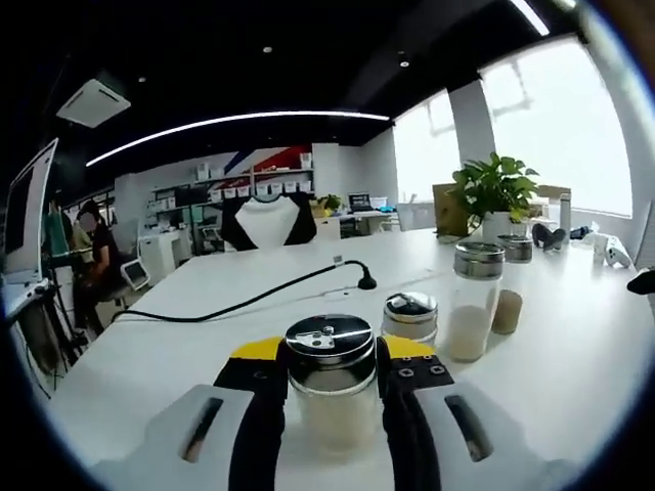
If I'm looking through this camera, how far away is the spot at <265, 108>?
[a] 12.94 metres
[b] 26.29 metres
[c] 6.37 metres
[d] 3.13 metres
Answer:
[d] 3.13 metres
the potted plant seen at <494, 190> further from lens than the spot at <209, 239>
[a] No
[b] Yes
Answer:
[a] No
Tell me the distance between the spot at <464, 152> and the spot at <459, 137>.
[a] 0.06 metres
[b] 0.24 metres
[c] 0.10 metres
[d] 0.15 metres
Answer:
[b] 0.24 metres
the spot at <495, 124> vs the spot at <464, 152>, which is further away
[a] the spot at <464, 152>
[b] the spot at <495, 124>
Answer:
[a] the spot at <464, 152>
Please report the distance between the lens and the spot at <419, 131>.
[a] 3.13 metres
[b] 5.47 metres
Answer:
[a] 3.13 metres
i need the depth for the spot at <459, 137>
[a] 2.29 metres
[b] 4.40 metres
[c] 1.19 metres
[d] 8.47 metres
Answer:
[a] 2.29 metres
Along the viewing direction, how far away is the spot at <319, 235>?
[a] 2.73 metres
[b] 4.46 metres
[c] 7.31 metres
[d] 11.97 metres
Answer:
[a] 2.73 metres
Distance of the spot at <209, 239> relative to the potted plant seen at <494, 190>?
[a] 1.51 metres
[b] 0.85 metres
[c] 2.66 metres
[d] 4.69 metres
Answer:
[d] 4.69 metres
